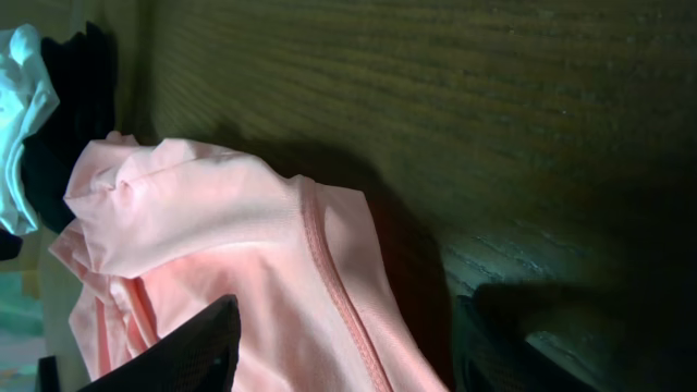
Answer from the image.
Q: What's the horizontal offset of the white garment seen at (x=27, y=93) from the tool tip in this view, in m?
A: Left by 0.327 m
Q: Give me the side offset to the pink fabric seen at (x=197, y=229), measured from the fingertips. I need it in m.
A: Left by 0.076 m
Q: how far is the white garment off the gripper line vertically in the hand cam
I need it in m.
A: Up by 0.017 m
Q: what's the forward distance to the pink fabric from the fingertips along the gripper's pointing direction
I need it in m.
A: 0.084 m
